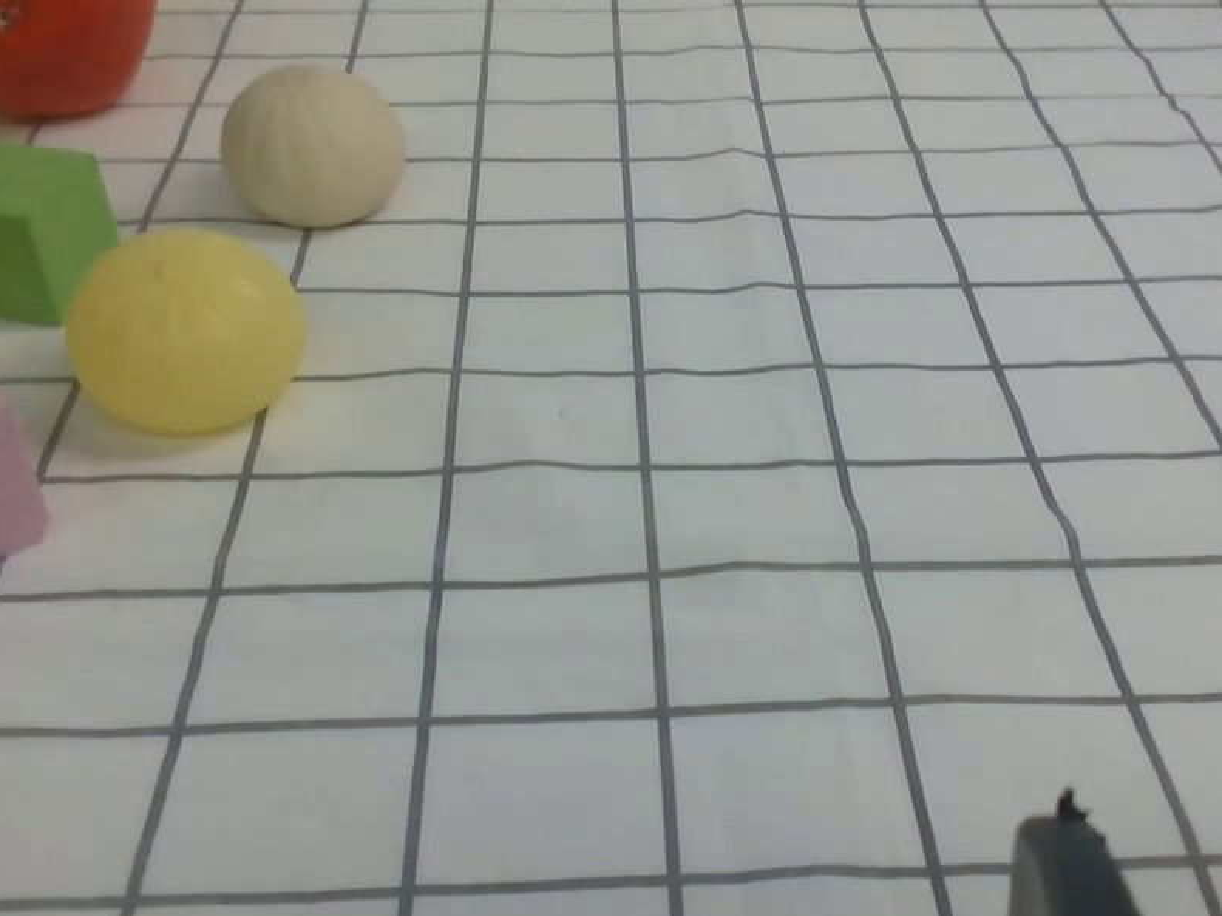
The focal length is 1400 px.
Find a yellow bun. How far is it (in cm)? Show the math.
Pixel: (186, 318)
Edges: (185, 229), (185, 434)
Apparent size = 434 − 229 = 205 px
True size ≈ 4.9 cm
Distance from the camera = focal length × true size ÷ apparent size = 1400 × 4.9 ÷ 205 = 33.5 cm
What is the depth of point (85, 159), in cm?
37.9
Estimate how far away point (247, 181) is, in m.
0.406
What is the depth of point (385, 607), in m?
0.302
